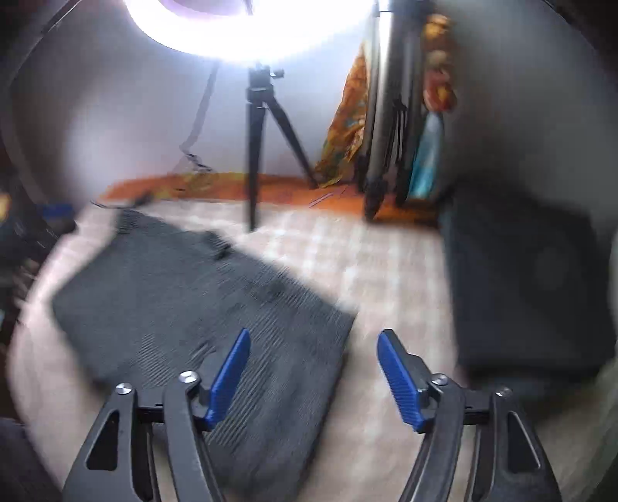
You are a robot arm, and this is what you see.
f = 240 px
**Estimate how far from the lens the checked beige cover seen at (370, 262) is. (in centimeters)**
24.4 centimeters.

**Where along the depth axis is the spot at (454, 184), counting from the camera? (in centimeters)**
23.5 centimeters.

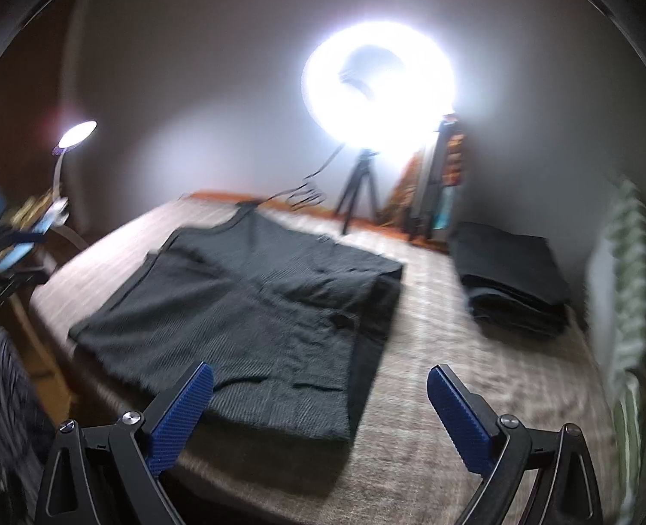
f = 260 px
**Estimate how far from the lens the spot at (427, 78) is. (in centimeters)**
40.2 centimeters.

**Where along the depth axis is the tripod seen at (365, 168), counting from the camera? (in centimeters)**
54.6 centimeters.

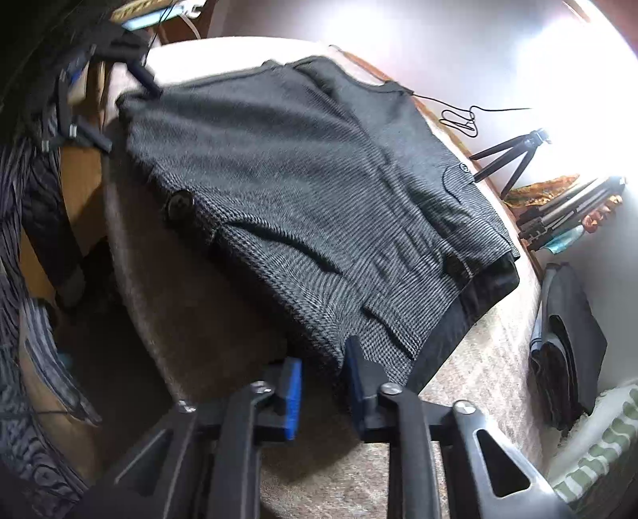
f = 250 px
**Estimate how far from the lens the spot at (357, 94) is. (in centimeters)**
26.5 centimeters.

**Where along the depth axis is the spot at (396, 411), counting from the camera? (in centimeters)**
6.5 centimeters.

